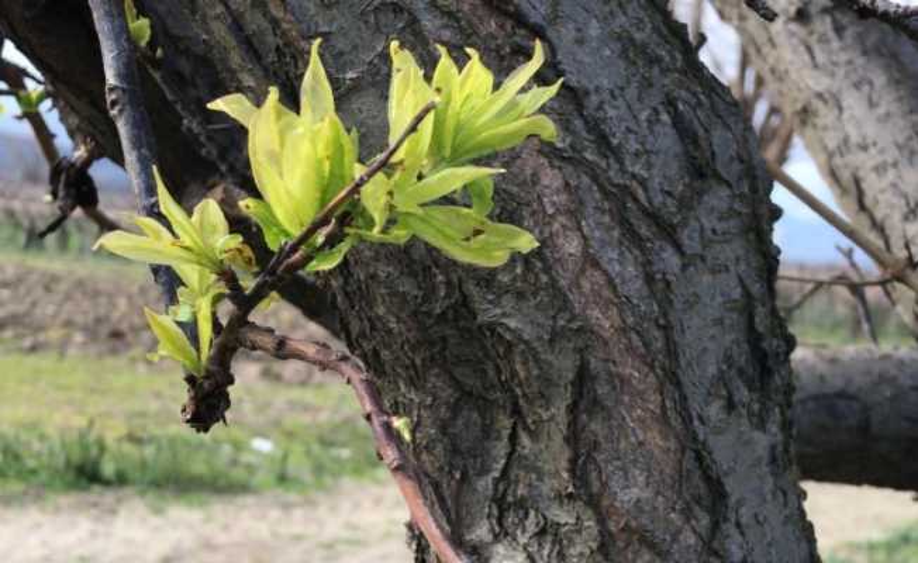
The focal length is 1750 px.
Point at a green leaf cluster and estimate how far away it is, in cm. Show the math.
Location: (330, 165)
Opposite edges: (97, 245), (558, 89)
Size in pixels = √((558 − 97)² + (245 − 89)²) = 487 px
Real size ≈ 14.8 cm
Distance = focal length × real size / size in pixels = 1750 × 14.8 / 487 = 53.2 cm
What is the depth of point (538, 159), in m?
0.700
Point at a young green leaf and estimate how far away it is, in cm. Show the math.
Location: (272, 159)
Opposite edges: (269, 89), (287, 230)
Size in pixels = √((287 − 269)² + (230 − 89)²) = 142 px
Real size ≈ 4.2 cm
Distance = focal length × real size / size in pixels = 1750 × 4.2 / 142 = 51.8 cm
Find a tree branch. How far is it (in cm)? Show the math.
Location: (266, 282)
Opposite edges: (182, 414), (432, 102)
Size in pixels = √((432 − 182)² + (414 − 102)²) = 400 px
Real size ≈ 12.8 cm
Distance = focal length × real size / size in pixels = 1750 × 12.8 / 400 = 56.0 cm
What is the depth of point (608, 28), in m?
0.724
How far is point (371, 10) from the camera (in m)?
0.704
